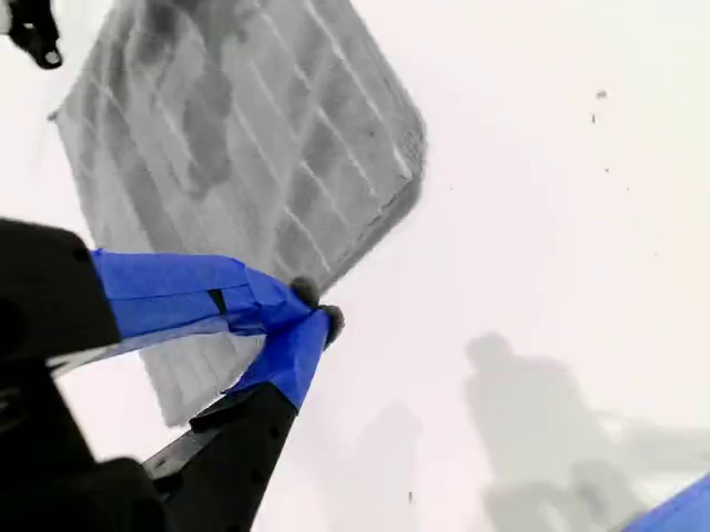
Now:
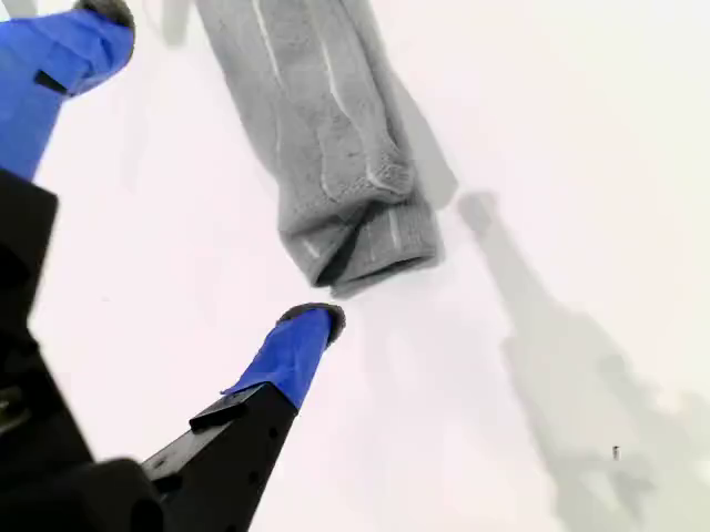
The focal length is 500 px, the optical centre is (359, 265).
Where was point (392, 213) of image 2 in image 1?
moved
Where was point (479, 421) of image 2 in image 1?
[317, 484]
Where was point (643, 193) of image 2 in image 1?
[444, 315]
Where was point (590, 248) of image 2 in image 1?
[408, 351]
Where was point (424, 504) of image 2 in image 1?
out of view
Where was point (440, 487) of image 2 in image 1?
out of view
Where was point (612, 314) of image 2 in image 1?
[418, 406]
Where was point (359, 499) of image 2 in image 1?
out of view
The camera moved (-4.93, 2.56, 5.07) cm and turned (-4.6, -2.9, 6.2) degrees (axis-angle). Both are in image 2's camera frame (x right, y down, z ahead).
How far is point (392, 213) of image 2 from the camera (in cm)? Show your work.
In image 1: it moved, so can't triangulate
Estimated depth ≈ 21.4 cm
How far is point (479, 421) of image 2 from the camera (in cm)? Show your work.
In image 1: (317, 484)
Lens distortion: small
Without the rotation = (317, 484) rotated by (4.6, 2.9, -6.2) degrees = (364, 439)
Parallax in x = 364 - 479 = -115 px
Pixels from centre = 364 - 359 = 5 px
Depth = (focal length × move right - pixels from centre × move ahead) / parallax = (500 × (-4.93) - 5 × 5.07) / (-115) = (-2465 - 25.35) / (-115) = -2490.35 / (-115) = 21.7 cm
